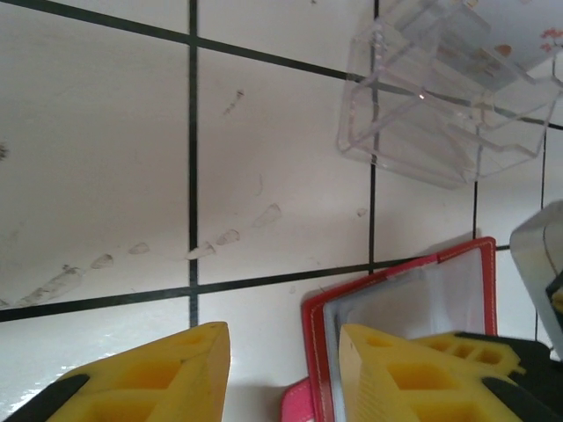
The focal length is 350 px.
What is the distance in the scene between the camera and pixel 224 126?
14.5 cm

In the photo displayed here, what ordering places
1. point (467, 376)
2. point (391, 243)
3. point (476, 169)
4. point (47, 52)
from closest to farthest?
1. point (467, 376)
2. point (47, 52)
3. point (391, 243)
4. point (476, 169)

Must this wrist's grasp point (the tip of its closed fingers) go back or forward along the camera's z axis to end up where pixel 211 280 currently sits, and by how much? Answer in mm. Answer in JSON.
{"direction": "forward", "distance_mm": 52}

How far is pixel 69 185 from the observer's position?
0.12 metres

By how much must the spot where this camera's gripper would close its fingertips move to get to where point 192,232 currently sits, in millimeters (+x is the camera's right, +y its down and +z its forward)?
(-37, -26, 47)

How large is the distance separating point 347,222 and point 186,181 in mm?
86

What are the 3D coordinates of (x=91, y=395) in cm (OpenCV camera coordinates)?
(-3.2, 3.1, 5.8)

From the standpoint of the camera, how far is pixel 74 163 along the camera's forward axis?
0.388 ft

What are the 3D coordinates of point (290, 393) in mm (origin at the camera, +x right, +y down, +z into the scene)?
(5, 87, 167)

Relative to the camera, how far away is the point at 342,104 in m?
0.18

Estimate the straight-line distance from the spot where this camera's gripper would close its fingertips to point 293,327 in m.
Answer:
0.08

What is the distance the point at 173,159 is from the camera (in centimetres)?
13.5

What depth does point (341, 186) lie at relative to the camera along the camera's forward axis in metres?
0.18

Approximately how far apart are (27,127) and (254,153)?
82 millimetres

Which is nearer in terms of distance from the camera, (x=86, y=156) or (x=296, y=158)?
(x=86, y=156)

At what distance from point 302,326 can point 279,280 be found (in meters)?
0.03

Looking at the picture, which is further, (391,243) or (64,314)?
(391,243)

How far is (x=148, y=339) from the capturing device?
0.439 ft

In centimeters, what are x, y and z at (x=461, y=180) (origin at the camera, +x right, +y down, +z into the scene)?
(12.1, -2.2, 23.1)

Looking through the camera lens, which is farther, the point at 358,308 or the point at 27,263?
the point at 358,308

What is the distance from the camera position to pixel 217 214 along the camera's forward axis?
14.6cm

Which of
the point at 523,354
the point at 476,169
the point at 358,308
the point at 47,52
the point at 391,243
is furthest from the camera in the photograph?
the point at 476,169

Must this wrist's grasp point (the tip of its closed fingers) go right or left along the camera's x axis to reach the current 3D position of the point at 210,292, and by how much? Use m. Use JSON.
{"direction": "left", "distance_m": 0.030}

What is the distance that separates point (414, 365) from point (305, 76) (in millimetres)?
136

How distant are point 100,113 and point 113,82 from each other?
1.2cm

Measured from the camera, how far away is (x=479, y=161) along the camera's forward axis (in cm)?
23.9

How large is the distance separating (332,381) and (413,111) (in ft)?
0.51
